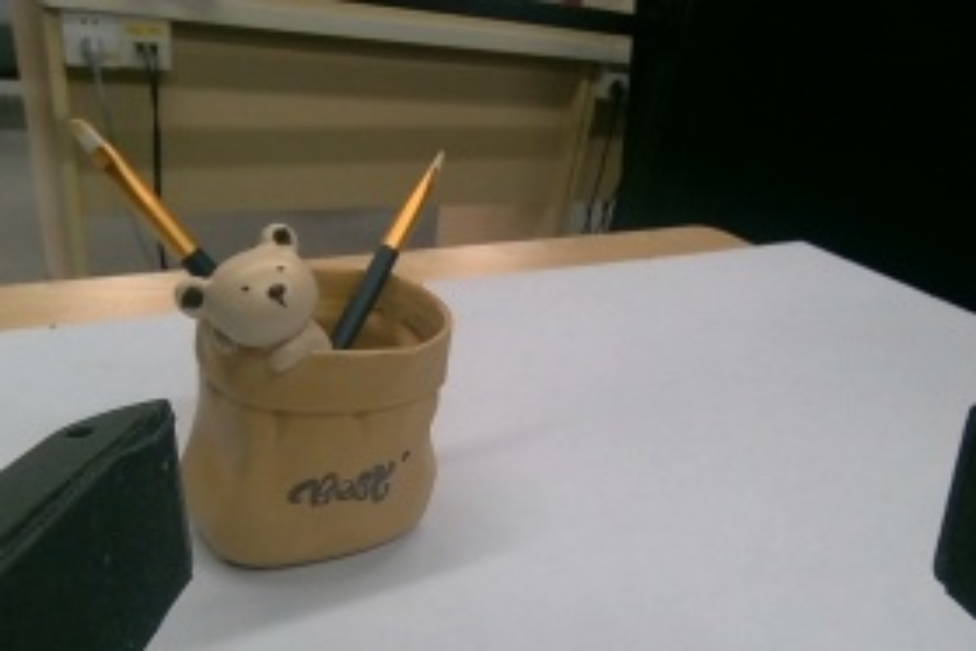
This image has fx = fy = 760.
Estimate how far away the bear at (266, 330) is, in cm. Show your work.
Physical size ≈ 3.1 cm
Opposite edges: (231, 259), (285, 369)
Size in pixels = √((285 − 231)² + (369 − 259)²) = 123 px
Distance from the camera = focal length × physical size / size in pixels = 760 × 3.1 / 123 = 19.2 cm
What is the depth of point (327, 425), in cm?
21.6
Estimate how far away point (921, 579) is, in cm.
28.8
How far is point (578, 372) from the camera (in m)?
0.394
